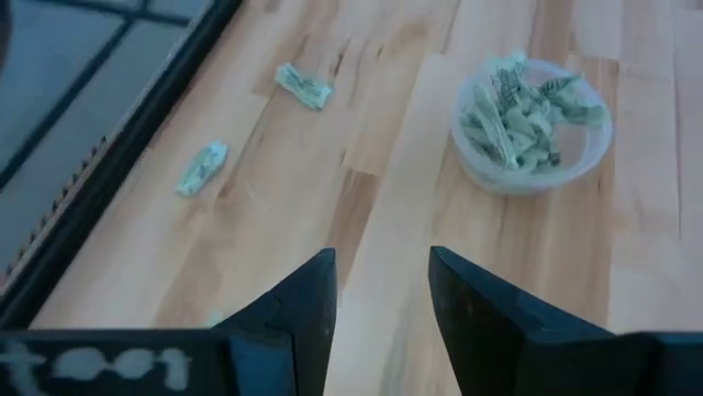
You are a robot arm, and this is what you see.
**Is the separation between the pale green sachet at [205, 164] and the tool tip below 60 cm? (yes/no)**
Yes

